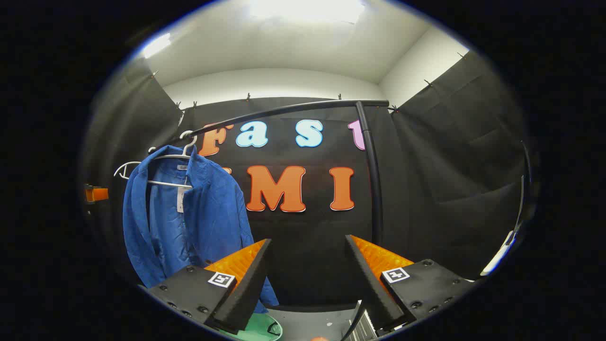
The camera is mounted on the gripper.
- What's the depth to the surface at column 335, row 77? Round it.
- 255 centimeters.
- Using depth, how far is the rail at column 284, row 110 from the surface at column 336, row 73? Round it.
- 338 centimeters.
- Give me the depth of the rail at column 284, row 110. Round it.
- 29 centimeters.
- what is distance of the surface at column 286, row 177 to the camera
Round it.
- 98 centimeters.
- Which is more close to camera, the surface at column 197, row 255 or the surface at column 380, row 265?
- The surface at column 380, row 265.
